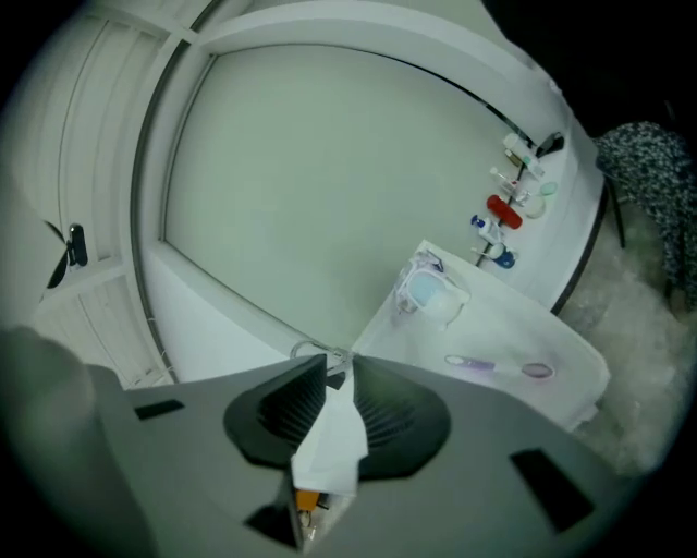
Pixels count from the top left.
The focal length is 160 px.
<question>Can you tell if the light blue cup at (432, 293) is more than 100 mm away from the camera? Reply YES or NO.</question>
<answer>YES</answer>
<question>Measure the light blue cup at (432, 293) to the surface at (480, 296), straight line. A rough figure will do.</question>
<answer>About 88 mm</answer>
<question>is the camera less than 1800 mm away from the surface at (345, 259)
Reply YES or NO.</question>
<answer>YES</answer>
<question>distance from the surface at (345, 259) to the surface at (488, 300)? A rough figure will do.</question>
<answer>About 590 mm</answer>
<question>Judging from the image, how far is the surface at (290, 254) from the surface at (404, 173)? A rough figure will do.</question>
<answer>About 631 mm</answer>
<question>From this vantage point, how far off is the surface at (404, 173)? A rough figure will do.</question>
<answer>About 585 mm</answer>
